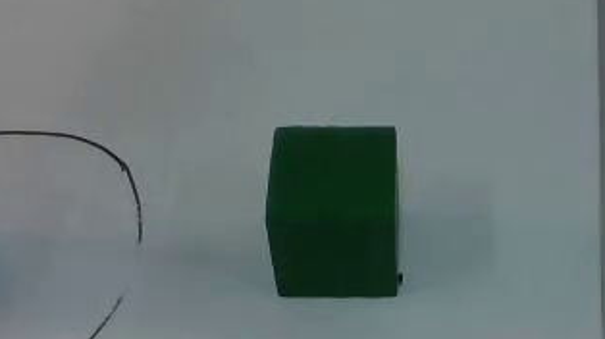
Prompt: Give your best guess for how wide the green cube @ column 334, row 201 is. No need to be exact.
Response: about 48 mm

